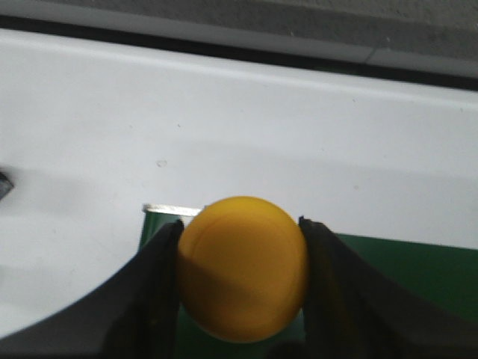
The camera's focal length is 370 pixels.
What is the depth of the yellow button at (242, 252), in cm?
10.0
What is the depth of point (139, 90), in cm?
35.0
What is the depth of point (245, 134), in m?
0.344
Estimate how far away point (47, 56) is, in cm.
35.4
